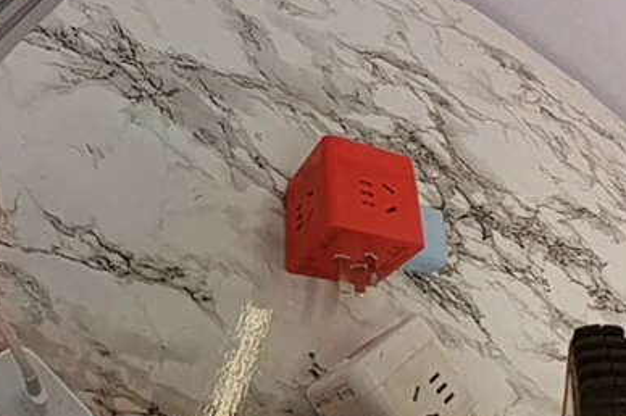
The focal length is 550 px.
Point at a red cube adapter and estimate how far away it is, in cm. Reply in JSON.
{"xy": [352, 197], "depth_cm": 28.0}
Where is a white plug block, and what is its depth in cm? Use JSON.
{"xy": [394, 397], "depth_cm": 23.7}
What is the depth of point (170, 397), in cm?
25.4
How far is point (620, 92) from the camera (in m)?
0.62
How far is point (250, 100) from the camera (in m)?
0.36
